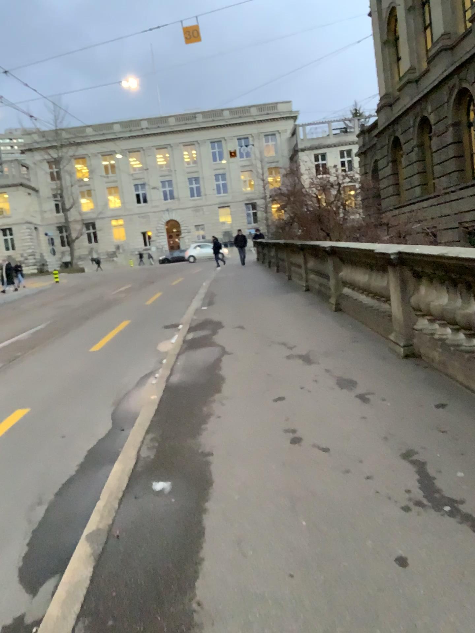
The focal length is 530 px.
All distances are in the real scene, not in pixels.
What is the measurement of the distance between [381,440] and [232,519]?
1166mm

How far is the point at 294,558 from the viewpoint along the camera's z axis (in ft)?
7.70

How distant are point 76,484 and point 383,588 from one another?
227 centimetres

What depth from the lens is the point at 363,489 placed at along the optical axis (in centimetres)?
282

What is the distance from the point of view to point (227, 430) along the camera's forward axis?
396 cm

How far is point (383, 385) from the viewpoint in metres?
4.40

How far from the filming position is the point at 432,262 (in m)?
4.65

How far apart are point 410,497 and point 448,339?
209 centimetres

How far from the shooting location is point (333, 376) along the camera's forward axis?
487 centimetres

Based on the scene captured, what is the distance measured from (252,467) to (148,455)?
2.76 feet

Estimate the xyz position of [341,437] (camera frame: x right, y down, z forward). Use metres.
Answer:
(0.70, 0.85, 3.51)

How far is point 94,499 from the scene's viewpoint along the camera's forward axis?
3.34 metres

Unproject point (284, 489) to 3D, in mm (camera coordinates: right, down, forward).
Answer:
(269, 1007, 2959)

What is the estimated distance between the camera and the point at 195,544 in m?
2.57

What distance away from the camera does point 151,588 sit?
2305mm

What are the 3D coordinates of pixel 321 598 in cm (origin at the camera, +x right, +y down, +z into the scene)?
(34, 114, 209)
